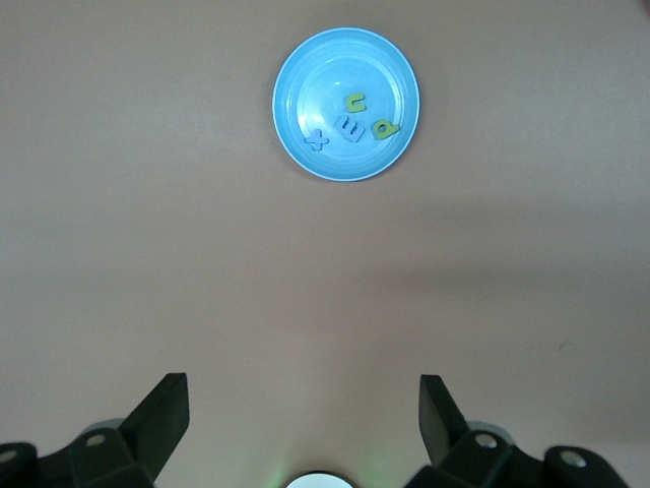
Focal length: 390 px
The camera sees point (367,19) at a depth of 21.0 inches.
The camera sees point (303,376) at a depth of 25.6 inches.
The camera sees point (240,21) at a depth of 21.3 inches.
